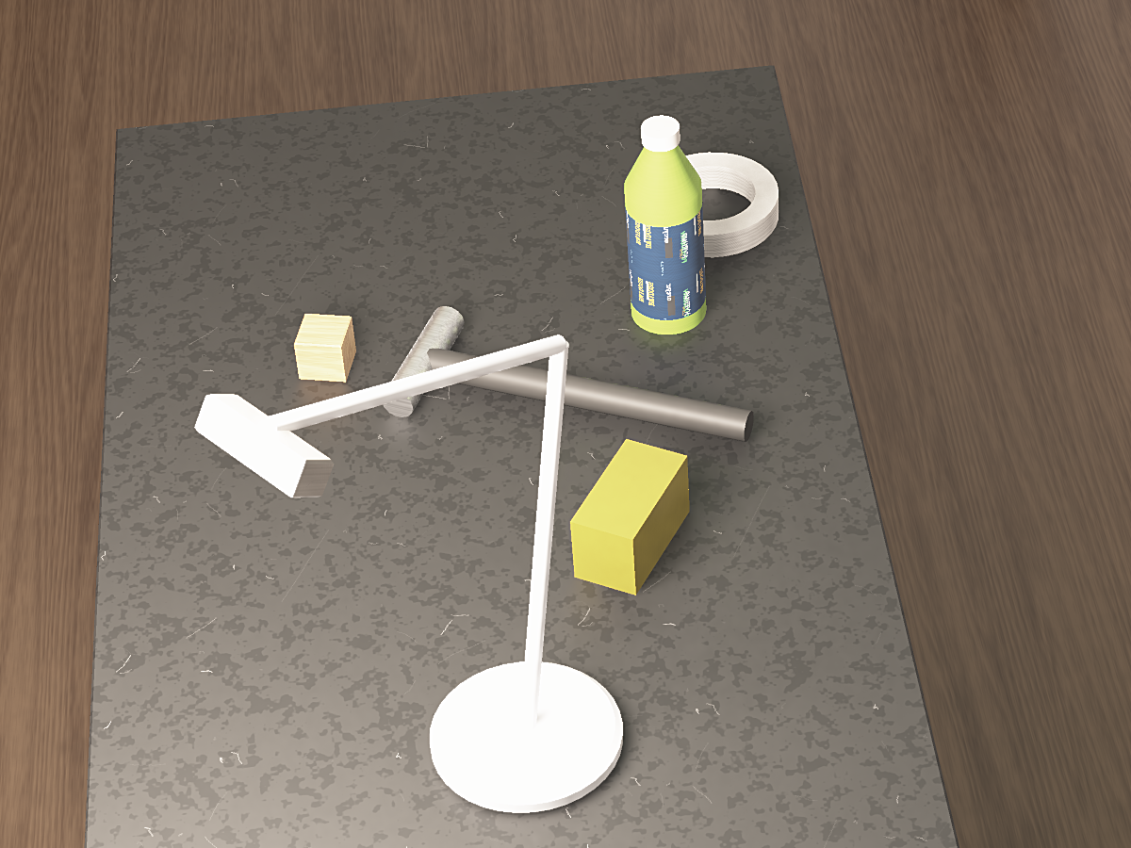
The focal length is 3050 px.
point (x=548, y=522) distance from viewpoint: 204 cm
depth to the bottle seen at (x=664, y=233): 241 cm
camera-nearest of the block seen at (x=630, y=516) and point (x=922, y=615): the block seen at (x=630, y=516)
farther target (the cube seen at (x=325, y=348), point (x=1000, y=430)): point (x=1000, y=430)
camera depth of the hammer seen at (x=577, y=387): 240 cm
